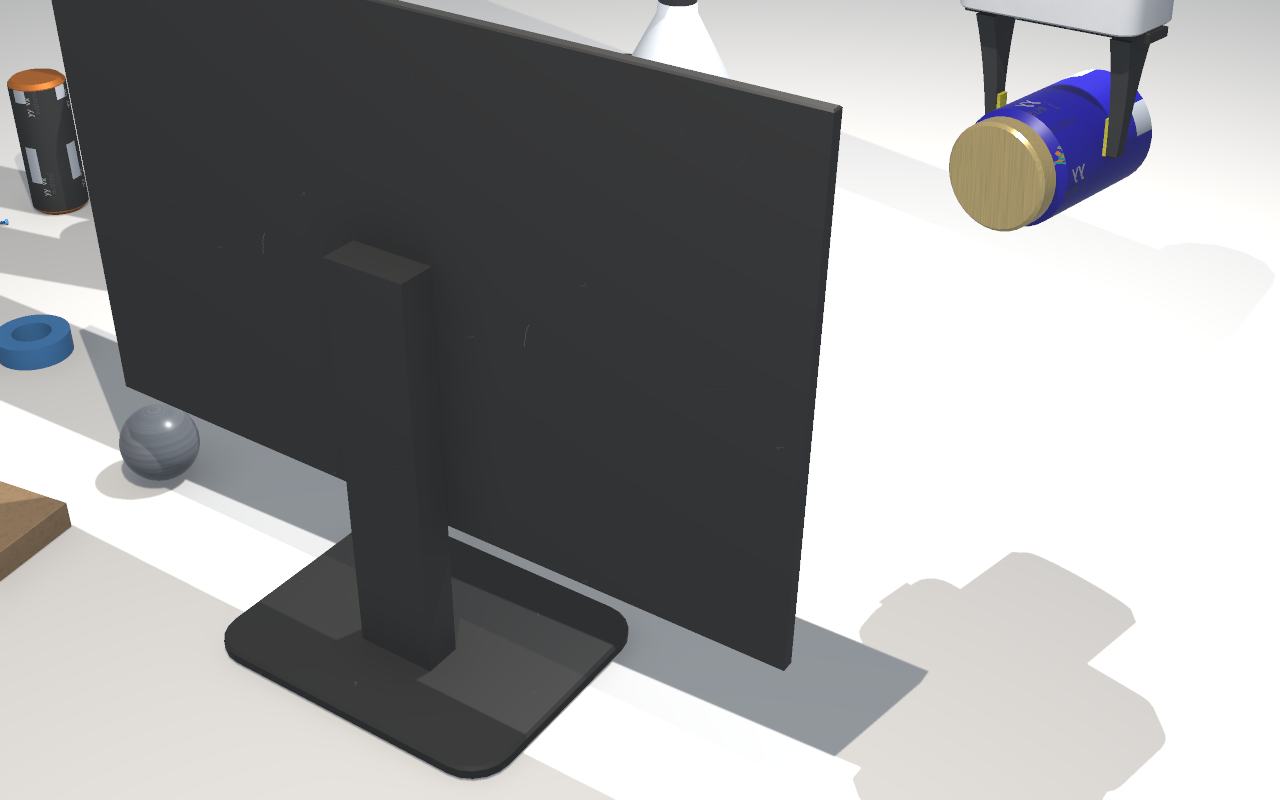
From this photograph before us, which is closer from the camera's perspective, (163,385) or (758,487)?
(758,487)

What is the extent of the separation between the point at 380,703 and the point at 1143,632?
0.494 meters

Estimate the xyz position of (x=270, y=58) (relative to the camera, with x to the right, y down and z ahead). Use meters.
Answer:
(-0.197, -0.182, 0.810)

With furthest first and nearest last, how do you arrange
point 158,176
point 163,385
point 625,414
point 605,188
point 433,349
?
point 163,385 → point 158,176 → point 433,349 → point 625,414 → point 605,188

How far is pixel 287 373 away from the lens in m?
0.926

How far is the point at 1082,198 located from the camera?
2.914 ft

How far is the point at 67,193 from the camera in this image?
1.486m

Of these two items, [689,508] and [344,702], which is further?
[344,702]

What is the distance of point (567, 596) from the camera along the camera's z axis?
3.283 feet

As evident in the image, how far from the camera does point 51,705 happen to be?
921mm

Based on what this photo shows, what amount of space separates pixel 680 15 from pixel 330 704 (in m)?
0.570

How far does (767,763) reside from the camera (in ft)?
2.922

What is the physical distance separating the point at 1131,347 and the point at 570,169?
2.437 ft

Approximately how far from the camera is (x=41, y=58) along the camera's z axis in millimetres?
1868

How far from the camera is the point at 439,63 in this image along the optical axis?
745 millimetres

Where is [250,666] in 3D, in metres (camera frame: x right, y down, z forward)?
(-0.243, 0.166, 0.946)

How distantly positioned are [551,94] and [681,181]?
3.04 inches
